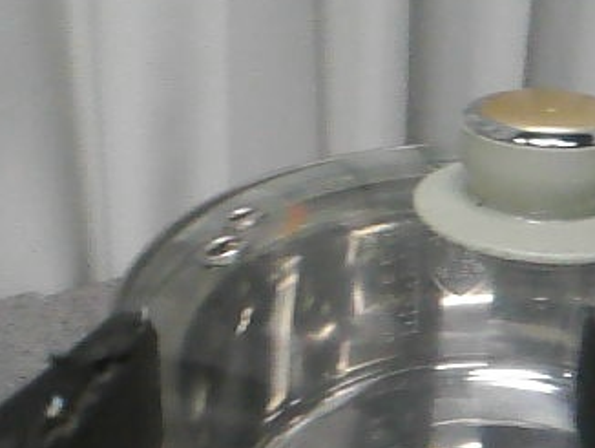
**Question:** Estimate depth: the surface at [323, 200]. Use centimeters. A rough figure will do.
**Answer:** roughly 35 cm

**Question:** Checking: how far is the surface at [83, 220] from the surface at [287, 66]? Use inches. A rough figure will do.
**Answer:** roughly 6 in

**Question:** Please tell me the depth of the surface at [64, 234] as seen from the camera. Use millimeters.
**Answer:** roughly 575 mm

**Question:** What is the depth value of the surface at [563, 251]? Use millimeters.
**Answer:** roughly 219 mm

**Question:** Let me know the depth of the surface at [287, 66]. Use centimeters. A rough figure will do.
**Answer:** roughly 57 cm

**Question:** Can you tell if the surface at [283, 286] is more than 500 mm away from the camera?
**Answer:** nope

